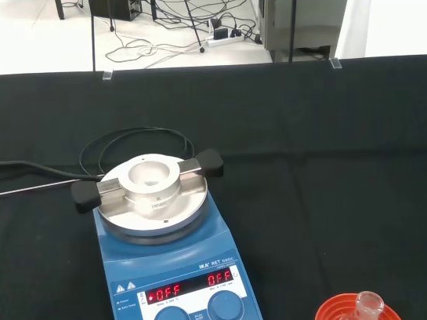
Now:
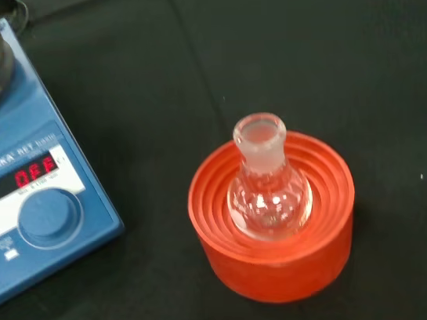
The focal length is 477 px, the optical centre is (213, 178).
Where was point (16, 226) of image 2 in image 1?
[206, 308]
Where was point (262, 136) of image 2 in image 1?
[371, 305]
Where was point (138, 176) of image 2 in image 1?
[268, 293]
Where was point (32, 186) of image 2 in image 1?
[217, 286]
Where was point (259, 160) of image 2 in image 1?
[365, 316]
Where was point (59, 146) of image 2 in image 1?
[235, 266]
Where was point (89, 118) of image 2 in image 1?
[237, 243]
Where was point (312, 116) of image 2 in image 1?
[382, 286]
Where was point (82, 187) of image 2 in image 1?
[245, 295]
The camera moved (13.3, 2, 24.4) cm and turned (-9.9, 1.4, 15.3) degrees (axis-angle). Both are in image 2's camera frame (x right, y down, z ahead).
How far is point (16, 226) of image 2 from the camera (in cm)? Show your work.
Match in image 1: (206, 308)
Lens distortion: small
Corrected for the turn = (206, 308) rotated by (9.9, -1.4, -15.3) degrees = (218, 222)
Disparity in x = 218 − 16 = 202 px
Pixels from centre = 218 − 213 = 5 px
Depth = (focal length × move right − pixels from centre × move ahead) / disparity = (477 × 13.3 − 5 × 24.4) / 202 = (6344.1 − 122) / 202 = 6222.1 / 202 = 30.8 cm
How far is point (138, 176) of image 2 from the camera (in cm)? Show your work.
Match in image 1: (268, 293)
Lens distortion: small
Corrected for the turn = (268, 293) rotated by (9.9, -1.4, -15.3) degrees = (272, 193)
Disparity in x = 272 − 138 = 134 px
Pixels from centre = 272 − 213 = 59 px
Depth = (focal length × move right − pixels from centre × move ahead) / disparity = (477 × 13.3 − 59 × 24.4) / 134 = (6344.1 − 1439.6) / 134 = 4904.5 / 134 = 36.6 cm
